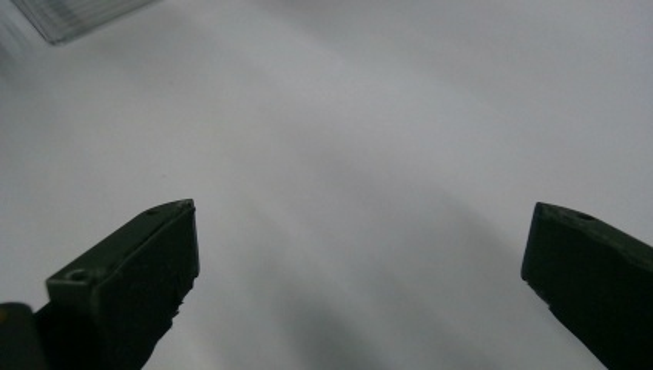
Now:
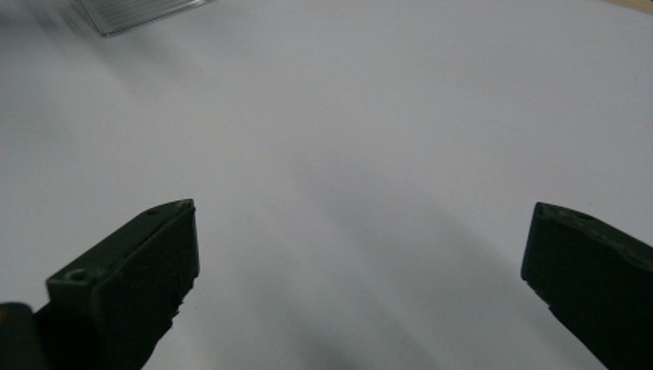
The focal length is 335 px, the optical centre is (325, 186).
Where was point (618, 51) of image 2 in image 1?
out of view
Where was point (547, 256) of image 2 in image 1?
on the gripper
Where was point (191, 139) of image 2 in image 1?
[166, 172]
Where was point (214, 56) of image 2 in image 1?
[187, 59]
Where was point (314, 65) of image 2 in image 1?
[306, 63]
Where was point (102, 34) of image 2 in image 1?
[50, 42]
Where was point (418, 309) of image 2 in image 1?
out of view
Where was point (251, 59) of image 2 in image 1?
[231, 60]
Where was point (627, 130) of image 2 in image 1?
out of view
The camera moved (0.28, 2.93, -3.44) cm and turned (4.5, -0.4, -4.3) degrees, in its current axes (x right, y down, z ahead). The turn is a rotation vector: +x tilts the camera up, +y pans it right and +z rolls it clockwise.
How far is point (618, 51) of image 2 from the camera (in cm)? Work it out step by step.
Match in image 1: out of view, so can't triangulate
Depth ~ 24.8 cm
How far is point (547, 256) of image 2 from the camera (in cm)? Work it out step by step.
Match in image 1: it moves with the camera, so can't triangulate
Depth ~ 7.9 cm
